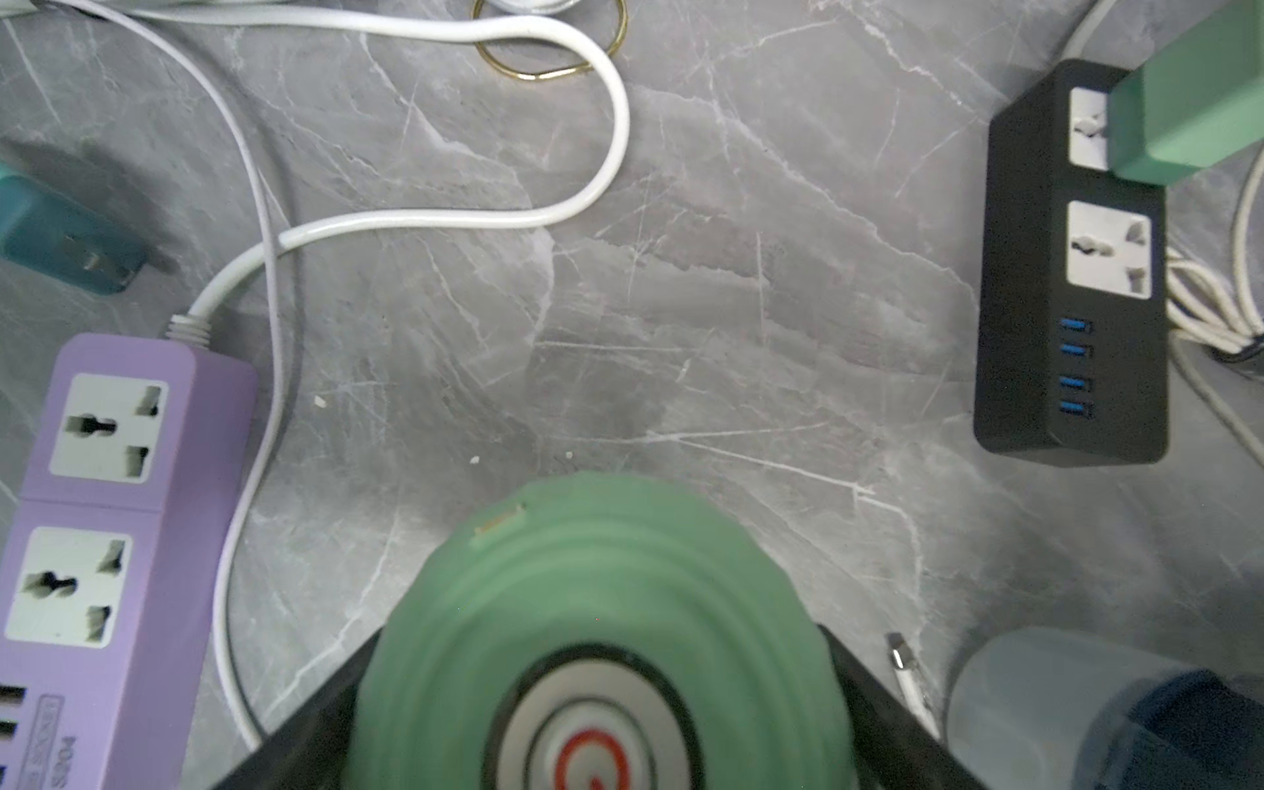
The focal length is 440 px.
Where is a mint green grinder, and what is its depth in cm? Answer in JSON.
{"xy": [603, 646], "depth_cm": 6.4}
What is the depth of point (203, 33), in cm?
21.2
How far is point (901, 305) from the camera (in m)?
0.203
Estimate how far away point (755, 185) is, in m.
0.210
